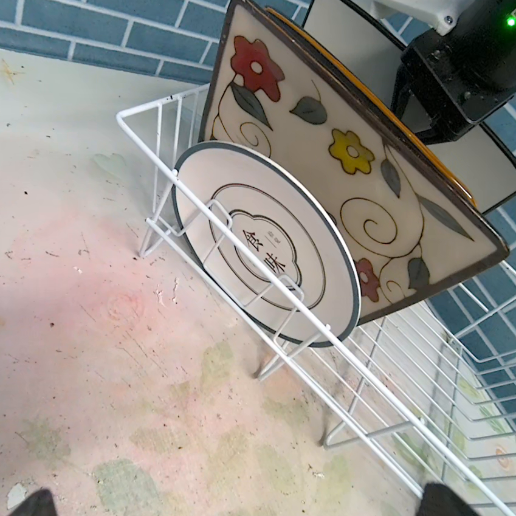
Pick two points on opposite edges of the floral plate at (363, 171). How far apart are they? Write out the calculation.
Physical size ~ 21.5 cm
Edges: (221, 40), (443, 289)
Apparent size = sqrt((443 - 221)**2 + (289 - 40)**2) = 334 px
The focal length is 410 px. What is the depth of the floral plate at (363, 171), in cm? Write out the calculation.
Depth = focal length * physical size / apparent size = 410 * 21.5 / 334 = 26.4 cm
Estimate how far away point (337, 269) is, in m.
0.273
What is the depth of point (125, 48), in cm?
53.1
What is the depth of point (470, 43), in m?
0.238
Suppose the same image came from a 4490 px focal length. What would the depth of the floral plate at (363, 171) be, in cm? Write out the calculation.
Depth = focal length * physical size / apparent size = 4490 * 21.5 / 334 = 289.0 cm
